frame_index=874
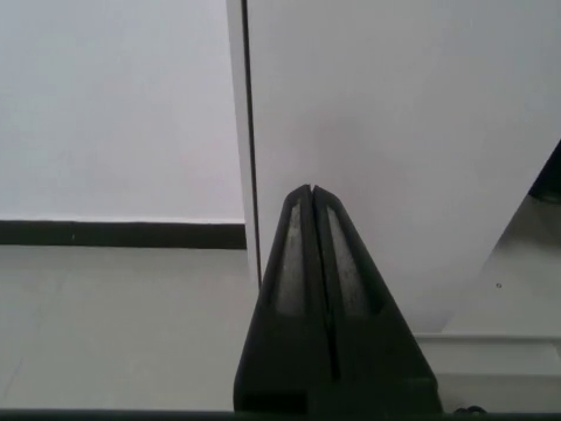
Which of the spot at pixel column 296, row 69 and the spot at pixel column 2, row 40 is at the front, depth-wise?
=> the spot at pixel column 296, row 69
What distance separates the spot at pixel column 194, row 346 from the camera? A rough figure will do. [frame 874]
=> ~72 centimetres
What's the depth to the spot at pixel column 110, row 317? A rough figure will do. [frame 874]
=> ~76 centimetres
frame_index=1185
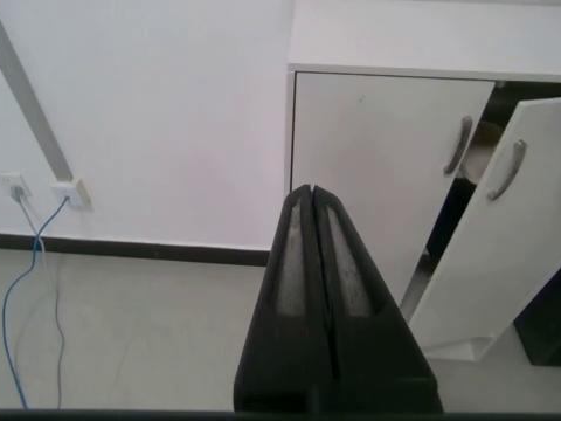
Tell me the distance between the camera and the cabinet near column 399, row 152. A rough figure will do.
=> ~59 centimetres
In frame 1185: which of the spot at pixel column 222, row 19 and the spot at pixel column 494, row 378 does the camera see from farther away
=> the spot at pixel column 494, row 378
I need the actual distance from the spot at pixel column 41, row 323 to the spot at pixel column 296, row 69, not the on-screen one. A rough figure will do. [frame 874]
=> ~75 centimetres
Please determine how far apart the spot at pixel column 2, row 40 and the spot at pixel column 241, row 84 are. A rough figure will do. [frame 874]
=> ~51 centimetres
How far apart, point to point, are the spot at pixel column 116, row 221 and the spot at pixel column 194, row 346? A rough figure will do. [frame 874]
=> ~32 centimetres
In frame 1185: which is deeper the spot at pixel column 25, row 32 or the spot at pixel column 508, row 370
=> the spot at pixel column 508, row 370
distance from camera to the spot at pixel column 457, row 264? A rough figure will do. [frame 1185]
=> ~73 centimetres
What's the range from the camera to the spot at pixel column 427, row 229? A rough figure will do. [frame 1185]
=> ~72 centimetres
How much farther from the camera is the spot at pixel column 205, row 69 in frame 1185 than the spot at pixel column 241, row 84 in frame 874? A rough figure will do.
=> 56 centimetres
